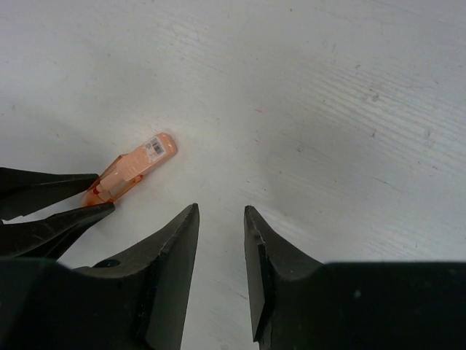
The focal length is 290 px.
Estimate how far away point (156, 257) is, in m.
0.080
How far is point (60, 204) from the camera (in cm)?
28.9
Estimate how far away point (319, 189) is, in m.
0.199
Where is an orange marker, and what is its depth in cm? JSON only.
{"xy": [128, 169], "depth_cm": 23.3}
